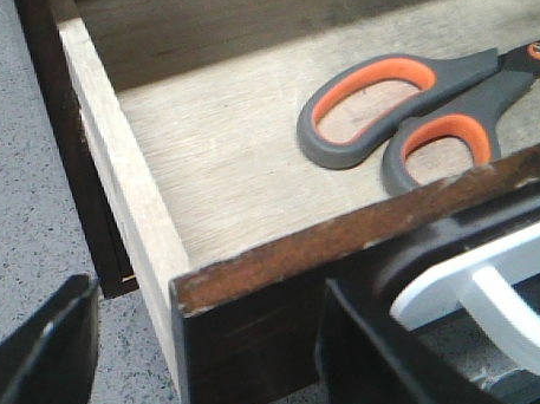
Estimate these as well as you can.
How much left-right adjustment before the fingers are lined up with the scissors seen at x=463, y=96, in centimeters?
Right: 11.0 cm.
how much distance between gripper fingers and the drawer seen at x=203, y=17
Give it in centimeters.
19.2 cm.
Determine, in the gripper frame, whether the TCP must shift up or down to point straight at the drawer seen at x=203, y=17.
Up.
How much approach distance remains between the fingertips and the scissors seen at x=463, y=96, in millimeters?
143 mm.
